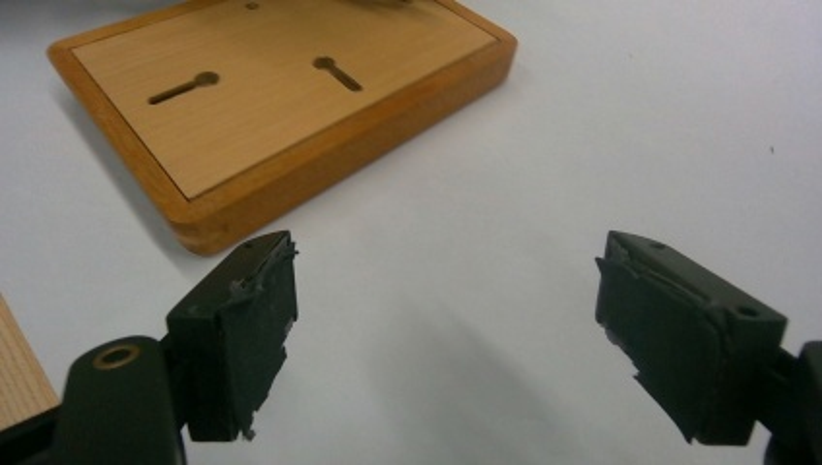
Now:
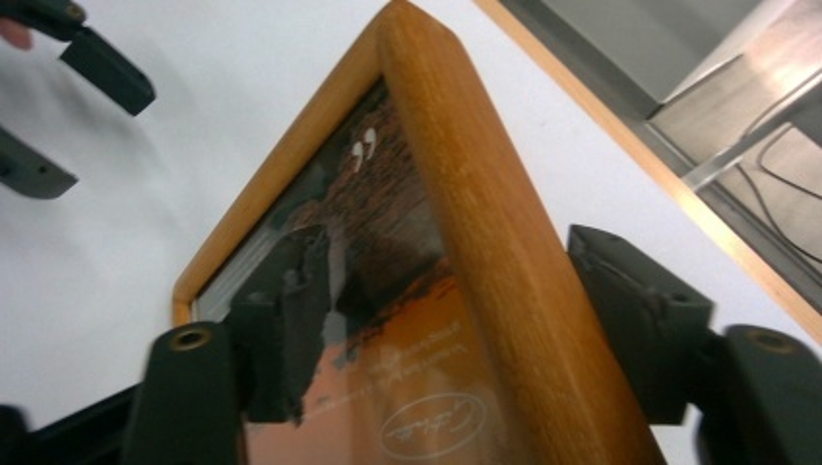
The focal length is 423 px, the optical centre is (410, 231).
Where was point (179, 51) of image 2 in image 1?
out of view
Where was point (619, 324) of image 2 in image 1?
on the gripper
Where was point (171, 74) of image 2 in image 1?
out of view
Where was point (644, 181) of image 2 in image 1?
out of view
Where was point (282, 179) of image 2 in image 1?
out of view
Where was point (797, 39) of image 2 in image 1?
out of view
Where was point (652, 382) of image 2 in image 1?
on the gripper
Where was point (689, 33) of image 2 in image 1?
out of view
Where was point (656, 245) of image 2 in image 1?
out of view
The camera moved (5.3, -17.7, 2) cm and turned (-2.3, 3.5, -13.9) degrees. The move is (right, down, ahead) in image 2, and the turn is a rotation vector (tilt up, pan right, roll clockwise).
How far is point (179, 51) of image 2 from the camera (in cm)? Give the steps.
Same point in image 1: out of view, so can't triangulate
Estimated depth ≈ 27.9 cm
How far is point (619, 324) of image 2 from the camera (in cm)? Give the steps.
Same point in image 1: it moves with the camera, so can't triangulate
Estimated depth ≈ 7.3 cm
